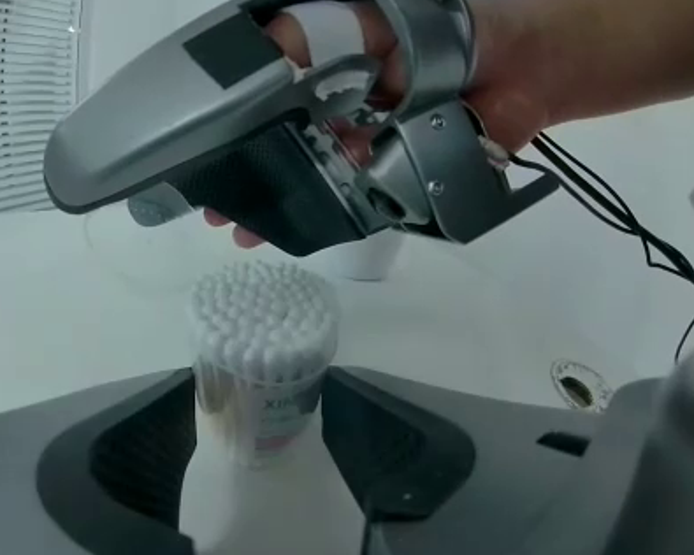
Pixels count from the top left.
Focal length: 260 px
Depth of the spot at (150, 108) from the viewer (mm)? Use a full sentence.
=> From the viewpoint of this photo, the spot at (150, 108) is 56 mm away.
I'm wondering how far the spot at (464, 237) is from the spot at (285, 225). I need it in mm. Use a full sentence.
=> From the spot at (285, 225) to the spot at (464, 237) it is 88 mm.
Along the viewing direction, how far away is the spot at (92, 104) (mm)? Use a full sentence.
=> The depth of the spot at (92, 104) is 49 mm.
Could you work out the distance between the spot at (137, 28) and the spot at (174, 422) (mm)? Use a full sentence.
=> A string stretched from the spot at (137, 28) to the spot at (174, 422) would measure 895 mm.
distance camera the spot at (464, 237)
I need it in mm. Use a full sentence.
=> The estimated depth of the spot at (464, 237) from the camera is 117 mm.
